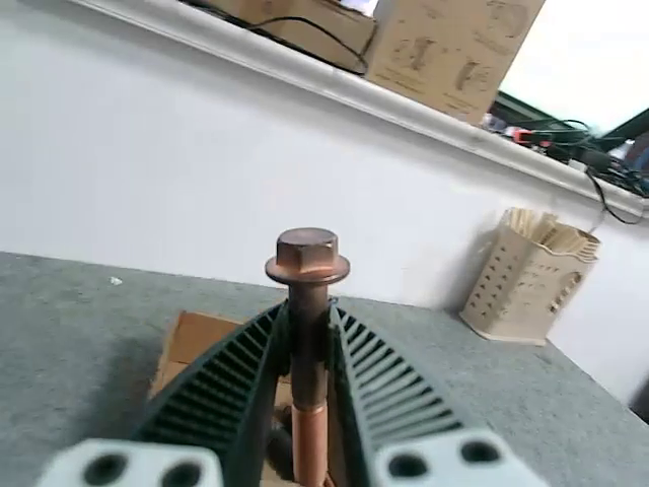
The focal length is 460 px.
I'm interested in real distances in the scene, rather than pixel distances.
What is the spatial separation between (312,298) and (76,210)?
399 millimetres

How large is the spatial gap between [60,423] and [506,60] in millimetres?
598

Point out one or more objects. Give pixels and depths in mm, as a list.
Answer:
- ledge (204,39): 396 mm

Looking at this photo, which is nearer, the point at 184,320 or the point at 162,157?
the point at 184,320

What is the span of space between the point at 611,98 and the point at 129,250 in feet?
4.173

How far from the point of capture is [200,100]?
435 millimetres

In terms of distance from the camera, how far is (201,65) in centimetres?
42.1

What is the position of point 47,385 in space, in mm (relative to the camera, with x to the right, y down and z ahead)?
(-194, 98, 321)

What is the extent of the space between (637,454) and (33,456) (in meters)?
0.605

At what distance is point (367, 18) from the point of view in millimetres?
483

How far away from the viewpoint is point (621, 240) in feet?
2.555

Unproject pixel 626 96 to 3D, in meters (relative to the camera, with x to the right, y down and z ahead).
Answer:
(0.805, -0.394, 1.224)

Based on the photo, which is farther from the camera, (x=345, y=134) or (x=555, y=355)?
(x=555, y=355)

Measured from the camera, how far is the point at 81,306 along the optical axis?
1.336ft

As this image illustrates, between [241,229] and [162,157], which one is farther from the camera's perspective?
[241,229]

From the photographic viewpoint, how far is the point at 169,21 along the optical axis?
0.381 metres

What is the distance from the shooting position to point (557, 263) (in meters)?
0.639

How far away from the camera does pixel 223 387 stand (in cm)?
9.6
